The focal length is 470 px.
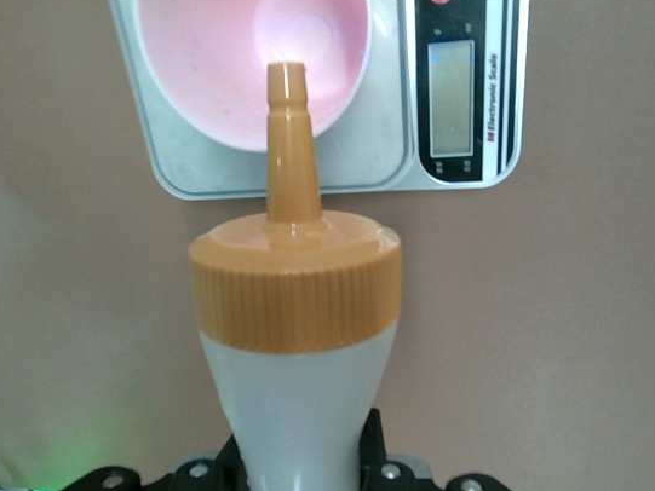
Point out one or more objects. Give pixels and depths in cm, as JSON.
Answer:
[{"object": "sauce bottle", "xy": [300, 371], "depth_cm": 9.9}, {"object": "orange nozzle", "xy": [286, 119], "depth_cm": 10.9}]

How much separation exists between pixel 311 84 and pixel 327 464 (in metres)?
0.173

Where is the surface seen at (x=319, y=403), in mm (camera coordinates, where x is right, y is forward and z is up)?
(-2, 104, -36)

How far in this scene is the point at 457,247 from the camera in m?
0.285

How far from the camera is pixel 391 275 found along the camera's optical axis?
287mm

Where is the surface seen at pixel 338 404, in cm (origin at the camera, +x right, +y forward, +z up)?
(0.3, 10.7, -3.7)

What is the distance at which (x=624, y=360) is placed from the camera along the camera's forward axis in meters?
0.288

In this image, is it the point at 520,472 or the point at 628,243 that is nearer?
the point at 628,243

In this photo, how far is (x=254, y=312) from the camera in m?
0.095

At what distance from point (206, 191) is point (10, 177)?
0.173 m

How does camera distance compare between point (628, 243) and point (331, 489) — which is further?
point (628, 243)

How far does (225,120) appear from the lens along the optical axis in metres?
0.173

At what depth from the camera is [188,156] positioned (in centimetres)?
26.3

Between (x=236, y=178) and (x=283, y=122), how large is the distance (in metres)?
0.158

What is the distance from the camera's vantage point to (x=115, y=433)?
425 millimetres

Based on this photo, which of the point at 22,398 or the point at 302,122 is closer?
the point at 302,122

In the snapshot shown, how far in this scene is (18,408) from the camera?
44.2 cm

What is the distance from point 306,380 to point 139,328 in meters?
0.305
